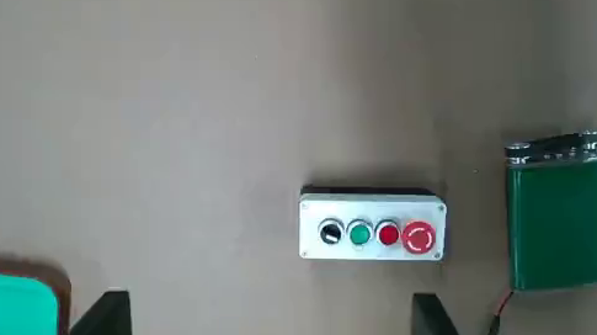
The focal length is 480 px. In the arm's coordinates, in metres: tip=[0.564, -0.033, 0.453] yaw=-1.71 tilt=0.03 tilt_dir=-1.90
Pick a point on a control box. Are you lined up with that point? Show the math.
Control box: at (372, 228)
Where the gripper would land: (289, 138)
Gap right in the image: about 0.095 m
Gap up in the image: about -0.097 m
Image right, in the arm's axes = (cos(yaw), sin(yaw)) = (cos(-1.71), sin(-1.71)) = (-0.139, -0.990)
Image up, in the arm's axes = (-sin(yaw), cos(yaw)) = (0.990, -0.139)
Move = gap right * image right + gap up * image up = 0.095 * (-0.139, -0.990) + (-0.097) * (0.990, -0.139) = (-0.109, -0.081) m
New position = tip + move = (0.564, -0.033) + (-0.109, -0.081) = (0.455, -0.114) m
Length of the move = sqrt((-0.109)^2 + (-0.081)^2) = 0.136 m
Lined up (within 0.02 m)? 0.136 >= 0.02, so no
